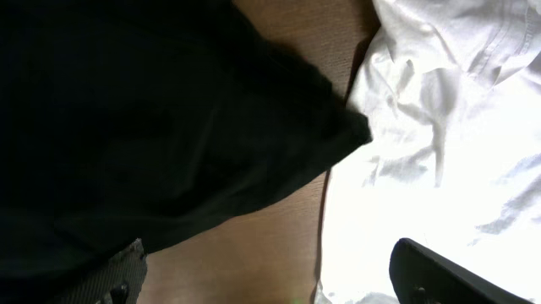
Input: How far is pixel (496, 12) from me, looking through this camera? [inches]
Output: Around 7.6 in.
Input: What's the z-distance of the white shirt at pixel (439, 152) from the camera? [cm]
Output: 26.6 cm, roughly.
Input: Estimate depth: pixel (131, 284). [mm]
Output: About 86 mm from the camera.
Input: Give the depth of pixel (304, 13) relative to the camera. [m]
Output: About 0.206 m from the camera.
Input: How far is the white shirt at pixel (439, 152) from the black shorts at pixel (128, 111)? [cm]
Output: Straight line: 28.8 cm.
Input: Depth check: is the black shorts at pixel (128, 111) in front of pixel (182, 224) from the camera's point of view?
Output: Yes.
